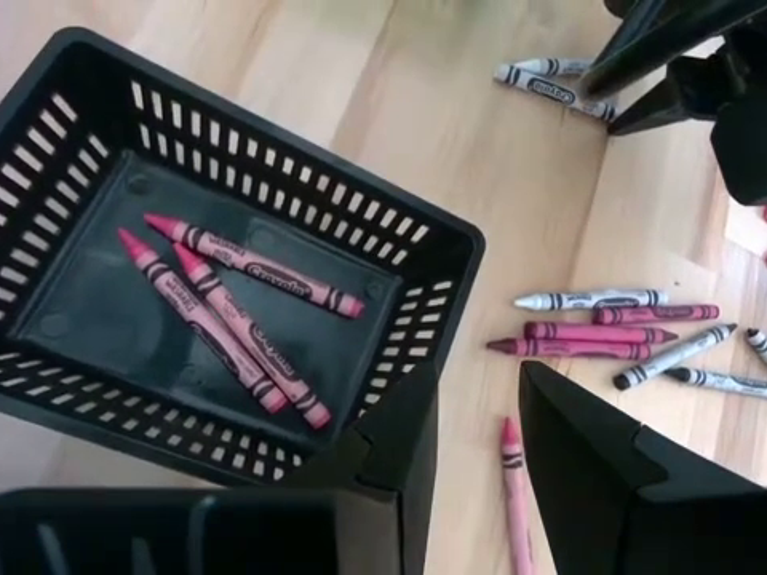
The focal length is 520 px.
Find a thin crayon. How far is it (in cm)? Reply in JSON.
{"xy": [759, 342], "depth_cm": 29.8}
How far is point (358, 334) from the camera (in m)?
0.23
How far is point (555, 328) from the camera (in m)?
0.25
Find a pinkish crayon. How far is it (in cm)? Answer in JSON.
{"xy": [262, 269], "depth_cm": 21.0}
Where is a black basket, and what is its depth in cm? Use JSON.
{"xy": [109, 144], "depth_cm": 19.6}
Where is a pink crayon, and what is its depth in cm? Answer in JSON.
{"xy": [202, 277], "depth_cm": 20.2}
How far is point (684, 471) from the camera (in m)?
0.06
